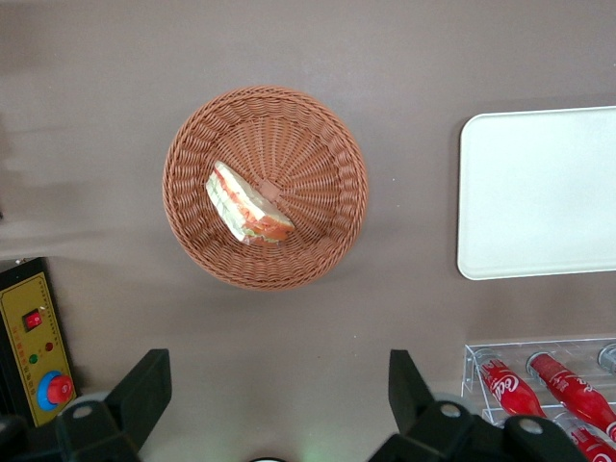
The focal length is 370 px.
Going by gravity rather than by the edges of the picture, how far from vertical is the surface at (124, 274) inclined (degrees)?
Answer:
90
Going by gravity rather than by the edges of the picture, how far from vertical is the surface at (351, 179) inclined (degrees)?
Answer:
30
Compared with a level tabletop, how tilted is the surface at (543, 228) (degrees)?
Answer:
0
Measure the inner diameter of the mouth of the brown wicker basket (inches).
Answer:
11
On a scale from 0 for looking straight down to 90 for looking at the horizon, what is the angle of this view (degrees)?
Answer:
12
